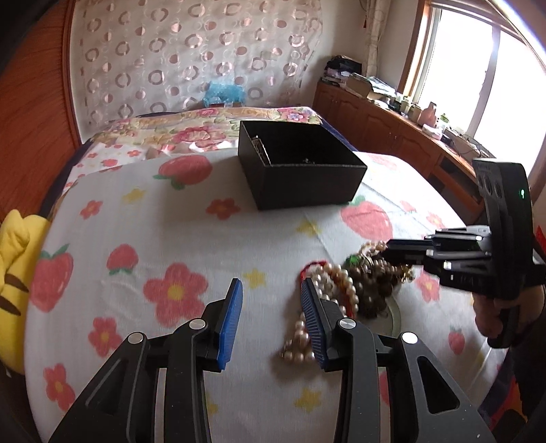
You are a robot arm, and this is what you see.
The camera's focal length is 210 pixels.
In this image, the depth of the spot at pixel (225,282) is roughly 16.2 cm.
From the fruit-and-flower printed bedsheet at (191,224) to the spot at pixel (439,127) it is 174.7 cm.
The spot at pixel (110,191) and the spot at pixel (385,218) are 36.9 cm apart.
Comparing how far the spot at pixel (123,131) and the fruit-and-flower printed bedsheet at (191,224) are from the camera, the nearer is the fruit-and-flower printed bedsheet at (191,224).
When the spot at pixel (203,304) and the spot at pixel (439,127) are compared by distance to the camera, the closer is the spot at pixel (203,304).
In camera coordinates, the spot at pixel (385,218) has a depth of 25.4 cm.
